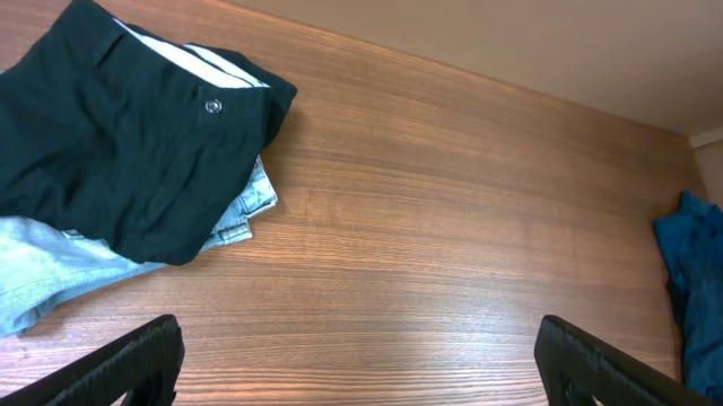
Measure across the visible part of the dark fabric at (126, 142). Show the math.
True span ~ 19.0 cm
Edge pixels: (93, 238), (158, 54)
Span in pixels = sqrt((158 - 93)**2 + (238 - 54)**2) = 195 px
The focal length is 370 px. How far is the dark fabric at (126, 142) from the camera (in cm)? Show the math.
Depth = focal length * true span / span in pixels = 370 * 19.0 / 195 = 36.1 cm
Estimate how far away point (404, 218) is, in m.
0.53
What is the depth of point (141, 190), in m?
0.34
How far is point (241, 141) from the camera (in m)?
0.38
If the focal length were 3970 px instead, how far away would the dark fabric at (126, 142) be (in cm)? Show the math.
Depth = focal length * true span / span in pixels = 3970 * 19.0 / 195 = 386.8 cm
